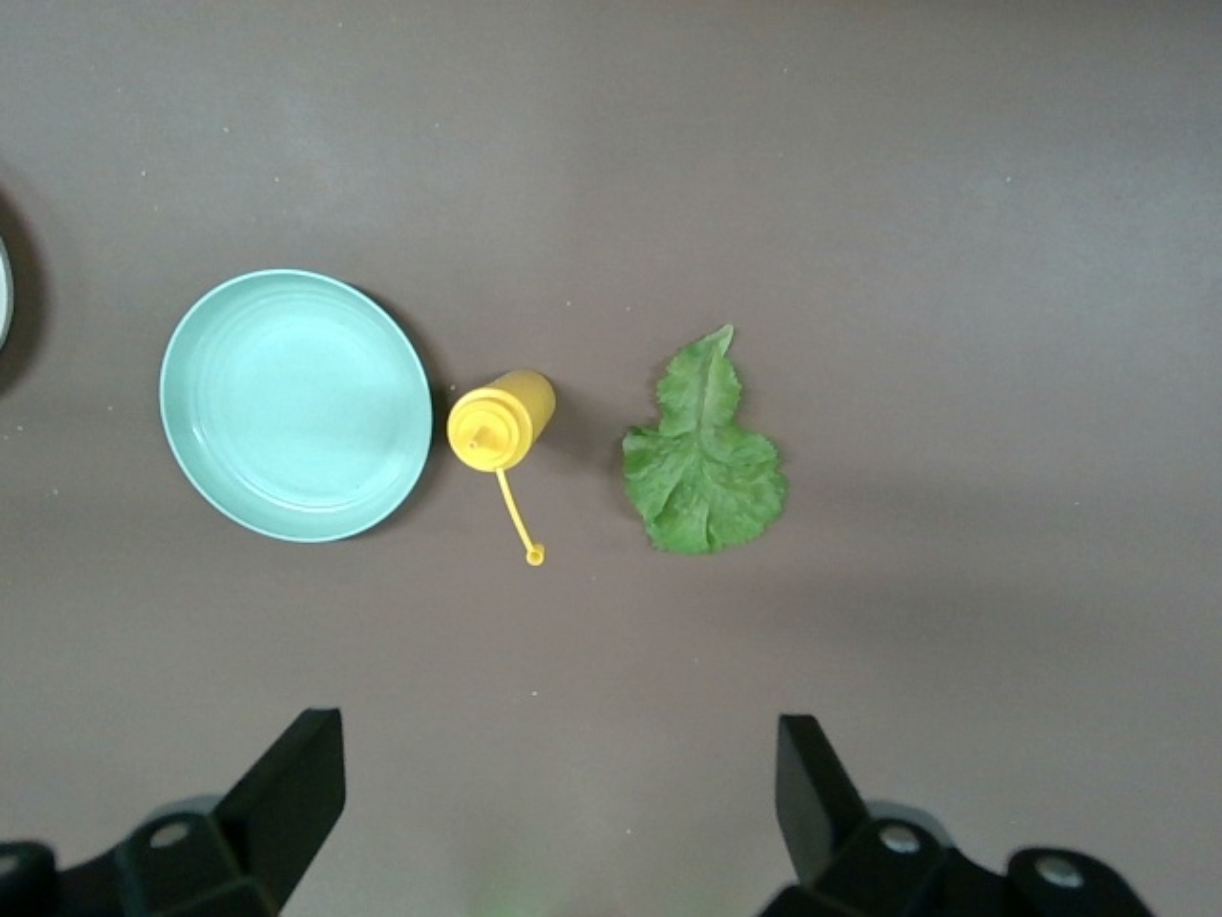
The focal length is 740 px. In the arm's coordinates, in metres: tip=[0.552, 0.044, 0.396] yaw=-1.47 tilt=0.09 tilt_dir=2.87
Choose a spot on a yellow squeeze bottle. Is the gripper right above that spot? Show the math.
Yellow squeeze bottle: at (493, 425)
Where the gripper would land: (612, 437)
Offset right in the image ≈ -0.059 m
Offset up in the image ≈ 0.032 m
Image right, in the arm's axes = (cos(yaw), sin(yaw)) = (cos(-1.47), sin(-1.47)) = (0.101, -0.995)
Image up, in the arm's axes = (-sin(yaw), cos(yaw)) = (0.995, 0.101)
Move = offset right · image right + offset up · image up = -0.059 · (0.101, -0.995) + 0.032 · (0.995, 0.101) = (0.026, 0.062) m
New position = tip + move = (0.552, 0.044) + (0.026, 0.062) = (0.578, 0.106) m
Length of the move = √(0.026² + 0.062²) = 0.067 m
Lined up (within 0.02 m)? 0.067 ≥ 0.02, so no
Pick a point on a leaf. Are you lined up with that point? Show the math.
Leaf: at (707, 486)
Where the gripper would land: (612, 437)
Offset right in the image ≈ 0.071 m
Offset up in the image ≈ -0.036 m
Image right, in the arm's axes = (cos(yaw), sin(yaw)) = (cos(-1.47), sin(-1.47)) = (0.101, -0.995)
Image up, in the arm's axes = (-sin(yaw), cos(yaw)) = (0.995, 0.101)
Move = offset right · image right + offset up · image up = 0.071 · (0.101, -0.995) + (-0.036) · (0.995, 0.101) = (-0.029, -0.074) m
New position = tip + move = (0.552, 0.044) + (-0.029, -0.074) = (0.523, -0.030) m
Length of the move = √((-0.029)² + (-0.074)²) = 0.079 m
Lined up (within 0.02 m)? 0.079 ≥ 0.02, so no
